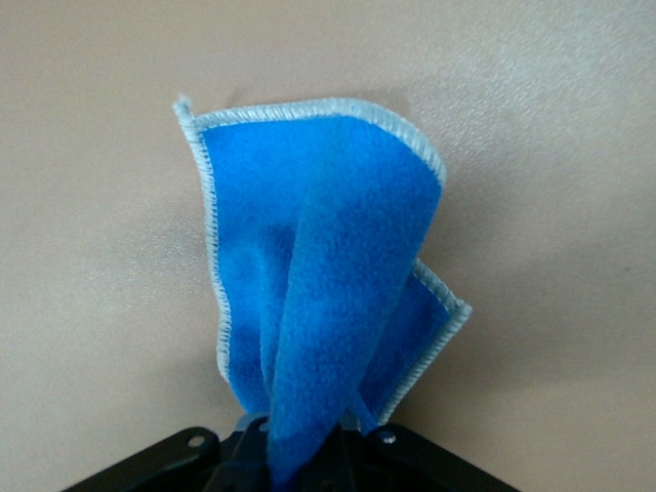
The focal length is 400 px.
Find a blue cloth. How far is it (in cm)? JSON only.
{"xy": [322, 190], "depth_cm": 10.9}
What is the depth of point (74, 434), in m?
0.21
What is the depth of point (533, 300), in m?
0.14
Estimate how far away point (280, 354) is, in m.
0.11
